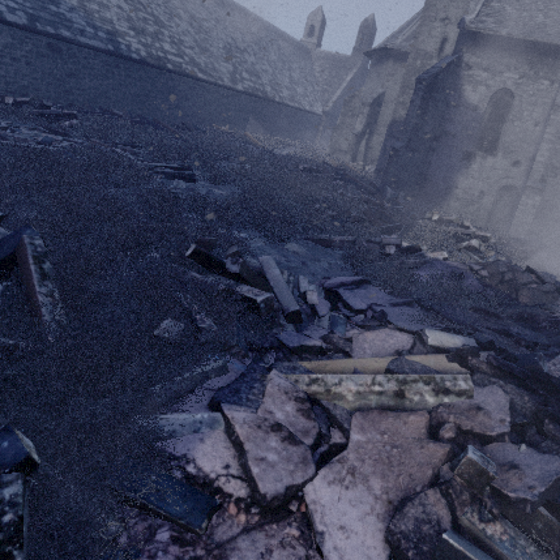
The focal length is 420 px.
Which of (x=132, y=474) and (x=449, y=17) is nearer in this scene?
(x=132, y=474)

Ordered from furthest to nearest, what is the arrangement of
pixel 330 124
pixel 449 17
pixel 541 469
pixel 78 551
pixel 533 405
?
1. pixel 330 124
2. pixel 449 17
3. pixel 533 405
4. pixel 541 469
5. pixel 78 551

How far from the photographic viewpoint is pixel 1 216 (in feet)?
17.5

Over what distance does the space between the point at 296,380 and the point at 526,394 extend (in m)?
1.93

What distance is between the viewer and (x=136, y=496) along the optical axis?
2.72 meters

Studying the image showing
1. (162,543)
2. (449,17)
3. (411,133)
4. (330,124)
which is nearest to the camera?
(162,543)

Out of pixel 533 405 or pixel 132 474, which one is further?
pixel 533 405

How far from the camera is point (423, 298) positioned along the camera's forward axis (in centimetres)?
643

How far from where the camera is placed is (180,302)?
4.41 meters

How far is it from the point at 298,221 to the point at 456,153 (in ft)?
34.2

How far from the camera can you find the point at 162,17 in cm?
2093

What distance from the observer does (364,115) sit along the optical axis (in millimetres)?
22692

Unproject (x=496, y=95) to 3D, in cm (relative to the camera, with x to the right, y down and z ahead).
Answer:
(852, -722, 1473)

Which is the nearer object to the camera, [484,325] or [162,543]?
[162,543]

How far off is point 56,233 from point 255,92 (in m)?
22.9

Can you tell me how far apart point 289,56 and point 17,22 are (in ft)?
80.4

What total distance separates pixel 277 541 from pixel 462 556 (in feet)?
3.48

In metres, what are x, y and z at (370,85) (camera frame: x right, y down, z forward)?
(5.71, -12.31, 24.55)

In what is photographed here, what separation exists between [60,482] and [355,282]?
4345 millimetres

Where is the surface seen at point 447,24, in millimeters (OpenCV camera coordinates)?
(7504, -11501, 16714)

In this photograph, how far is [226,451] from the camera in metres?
3.09

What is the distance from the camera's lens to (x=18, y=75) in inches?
580

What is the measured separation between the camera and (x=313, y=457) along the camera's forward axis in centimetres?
326
